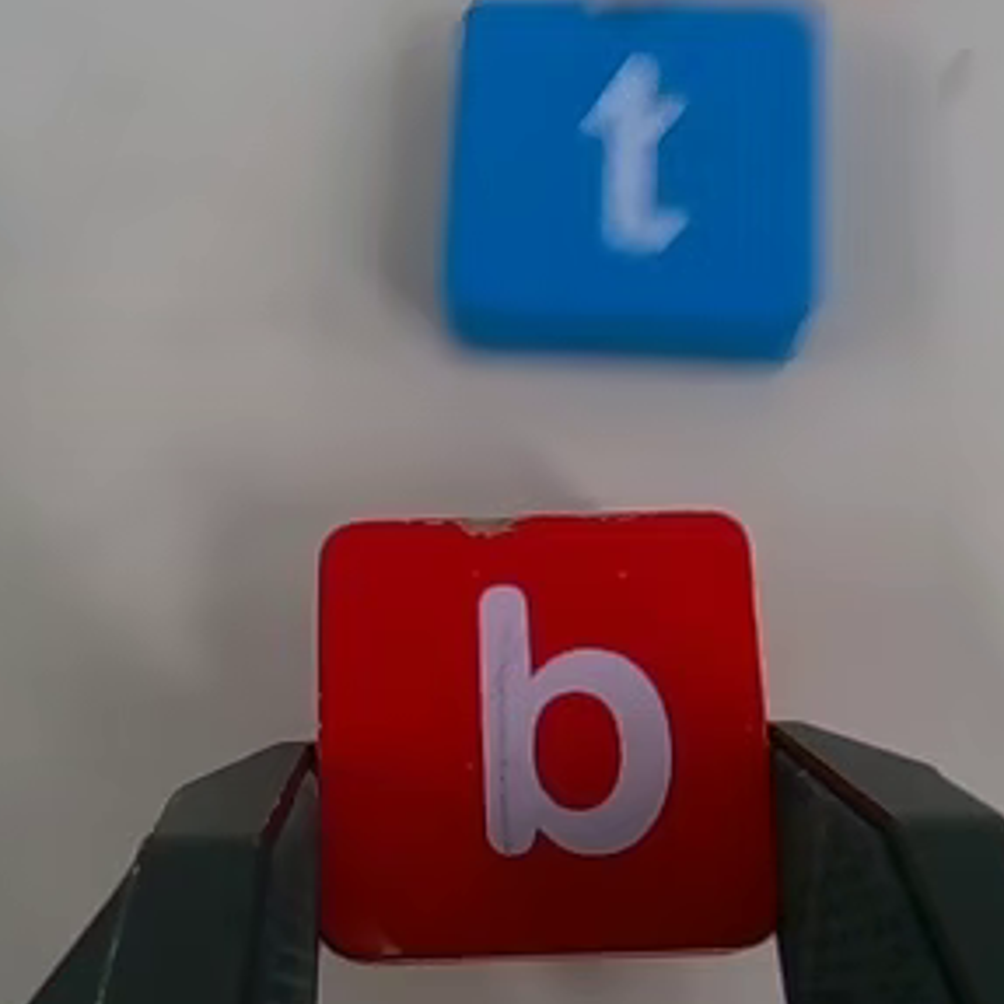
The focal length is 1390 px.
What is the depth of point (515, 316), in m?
0.126
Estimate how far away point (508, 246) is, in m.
0.125
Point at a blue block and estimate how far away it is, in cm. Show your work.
Pixel: (634, 141)
Edges: (452, 168), (812, 183)
Apparent size = sqrt((812 - 452)^2 + (183 - 168)^2) = 360 px
Physical size ≈ 3.3 cm
Distance = focal length * physical size / apparent size = 1390 * 3.3 / 360 = 12.7 cm
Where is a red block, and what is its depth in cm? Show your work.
Pixel: (540, 683)
Edges: (321, 743), (765, 730)
Apparent size = sqrt((765 - 321)^2 + (743 - 730)^2) = 444 px
Physical size ≈ 3.2 cm
Distance = focal length * physical size / apparent size = 1390 * 3.2 / 444 = 10.0 cm
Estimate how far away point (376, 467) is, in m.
0.133
